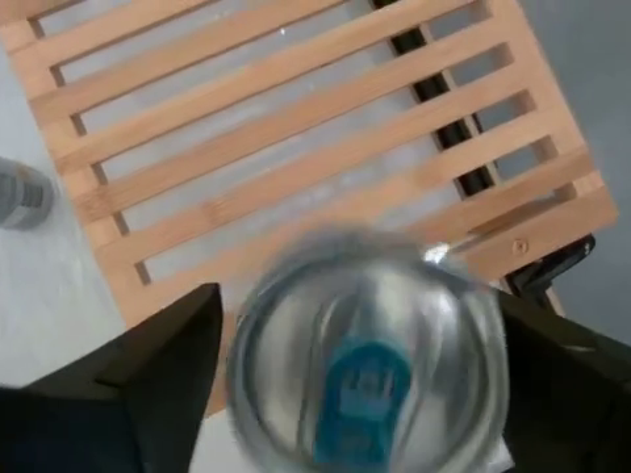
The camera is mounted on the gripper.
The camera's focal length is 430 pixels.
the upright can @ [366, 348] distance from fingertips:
2.9cm
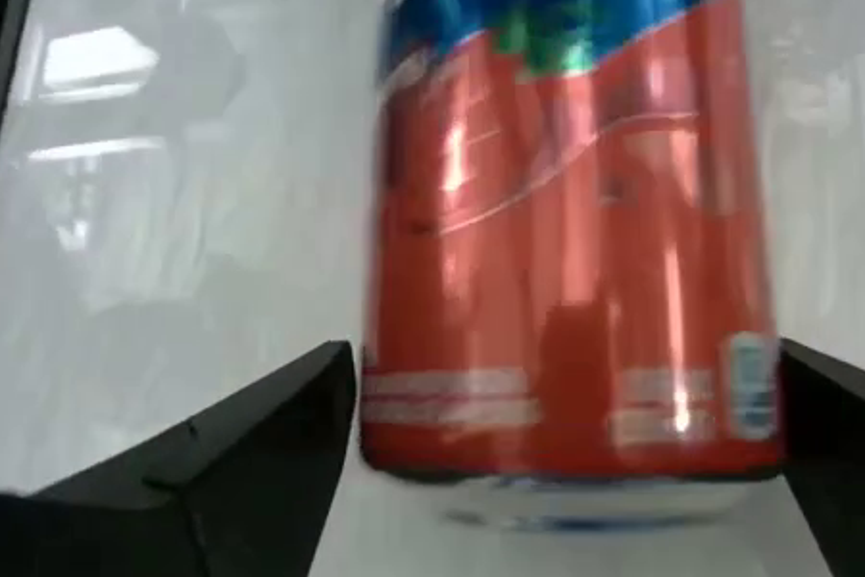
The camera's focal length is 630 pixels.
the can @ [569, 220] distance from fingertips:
4.0cm
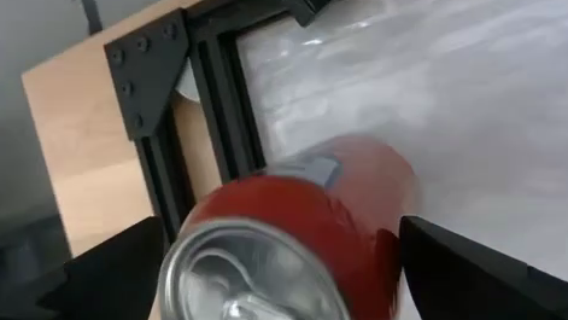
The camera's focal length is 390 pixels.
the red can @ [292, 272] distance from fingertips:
2.0cm
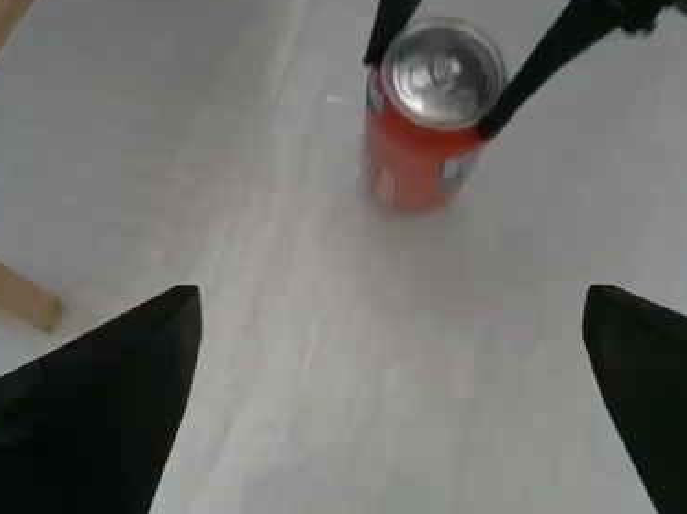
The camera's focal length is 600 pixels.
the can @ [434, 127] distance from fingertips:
17.2cm
